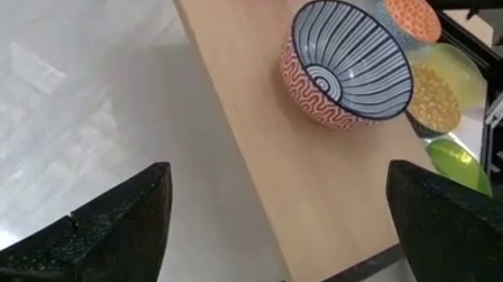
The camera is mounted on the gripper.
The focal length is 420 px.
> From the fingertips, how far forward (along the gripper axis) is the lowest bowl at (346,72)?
0.281 m.
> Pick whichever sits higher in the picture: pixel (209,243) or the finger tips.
The finger tips.
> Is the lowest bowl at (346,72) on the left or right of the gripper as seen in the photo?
Right.
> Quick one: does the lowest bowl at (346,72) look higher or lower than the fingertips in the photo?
Higher.
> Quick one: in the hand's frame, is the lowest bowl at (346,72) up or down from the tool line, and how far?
Down 0.047 m.
